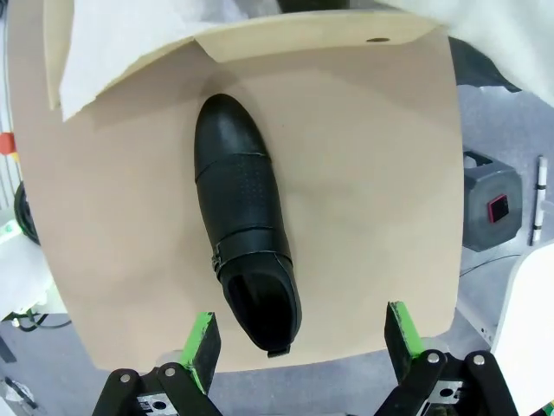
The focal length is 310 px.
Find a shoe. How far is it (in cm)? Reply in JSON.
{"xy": [235, 178], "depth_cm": 29.3}
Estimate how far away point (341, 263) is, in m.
0.38
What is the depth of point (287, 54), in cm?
31.0
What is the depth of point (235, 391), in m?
1.50
